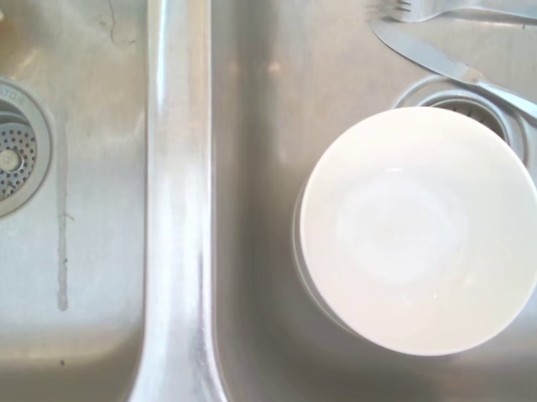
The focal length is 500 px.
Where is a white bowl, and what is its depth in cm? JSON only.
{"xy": [418, 217], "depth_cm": 34.3}
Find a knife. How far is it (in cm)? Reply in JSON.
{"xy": [420, 52], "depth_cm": 42.2}
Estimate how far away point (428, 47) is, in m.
0.42
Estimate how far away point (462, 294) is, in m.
0.33
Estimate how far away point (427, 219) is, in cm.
34.3
